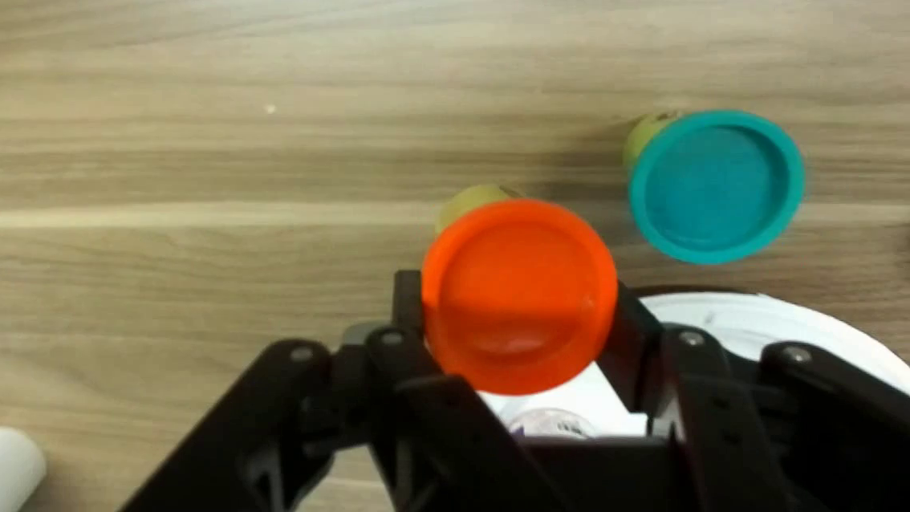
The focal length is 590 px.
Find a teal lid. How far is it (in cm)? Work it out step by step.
Location: (717, 187)
Edge pixels: (709, 110), (721, 263)
Size in pixels = sqrt((721 - 709)^2 + (263 - 110)^2) = 153 px
Real size: about 5.1 cm
Distance = focal length * real size / size in pixels = 590 * 5.1 / 153 = 19.7 cm
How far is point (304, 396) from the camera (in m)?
0.105
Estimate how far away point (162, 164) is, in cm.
27.7
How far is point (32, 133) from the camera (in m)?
0.283
